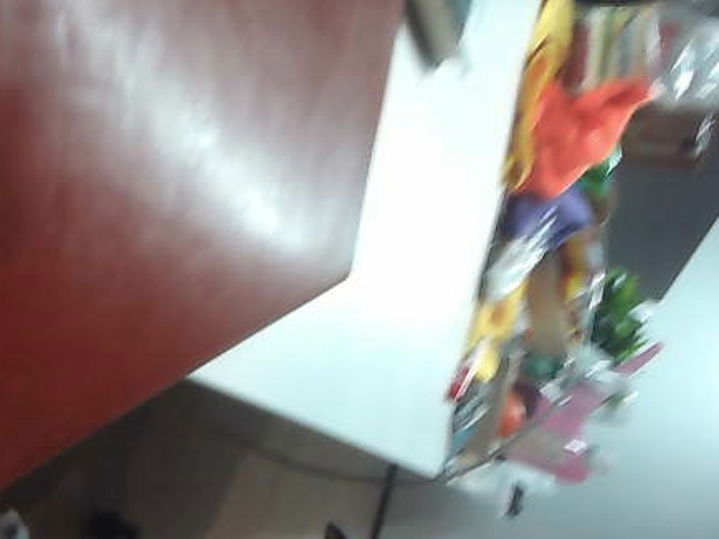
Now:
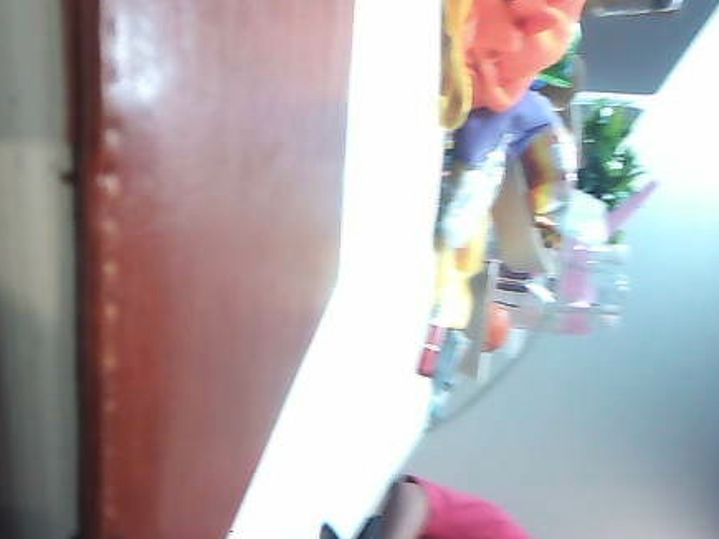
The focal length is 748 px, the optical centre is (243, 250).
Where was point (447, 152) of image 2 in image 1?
[499, 216]
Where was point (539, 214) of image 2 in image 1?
[568, 301]
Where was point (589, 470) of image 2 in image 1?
out of view
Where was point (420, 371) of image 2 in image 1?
[450, 402]
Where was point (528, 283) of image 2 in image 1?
[542, 387]
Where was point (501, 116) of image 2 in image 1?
[548, 203]
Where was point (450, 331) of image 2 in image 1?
[475, 383]
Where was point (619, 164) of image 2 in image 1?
[627, 328]
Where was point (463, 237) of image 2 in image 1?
[504, 292]
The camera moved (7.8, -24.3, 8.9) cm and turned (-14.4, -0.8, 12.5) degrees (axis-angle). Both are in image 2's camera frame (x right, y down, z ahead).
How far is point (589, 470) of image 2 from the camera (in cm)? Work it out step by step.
In image 1: out of view, so can't triangulate
Estimated depth ≈ 392.0 cm
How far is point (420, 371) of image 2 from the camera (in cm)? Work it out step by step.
In image 1: (450, 402)
Lens distortion: small
Corrected for the turn = (450, 402) rotated by (14.4, 0.8, -12.5) degrees = (466, 165)
Parallax in y = 165 - 371 = -206 px
Pixels from centre = 165 - 250 = -85 px
Depth = (focal length · move down - pixels from centre · move ahead) / parallax = (748 · (-24.3) - (-85) · 8.9) / (-206) = (-18176.4 - (-756.5)) / (-206) = -17419.9 / (-206) = 84.6 cm
